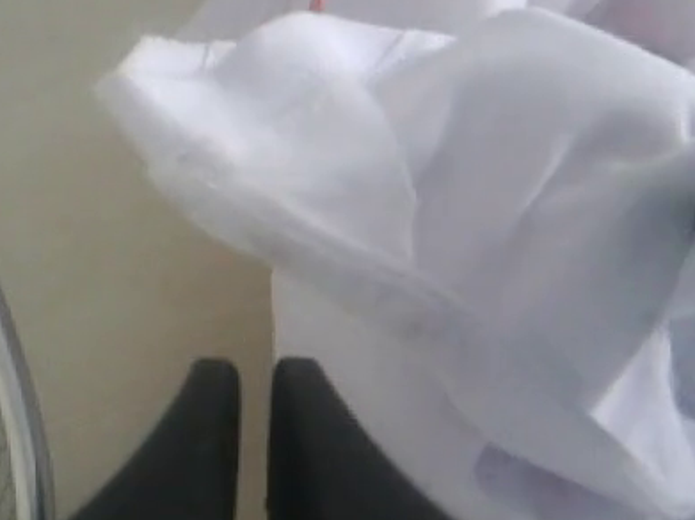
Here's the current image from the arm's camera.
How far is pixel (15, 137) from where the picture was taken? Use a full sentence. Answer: The z-distance from the camera to pixel (15, 137) is 9.4 in.
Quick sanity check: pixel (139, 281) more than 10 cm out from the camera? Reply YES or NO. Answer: YES
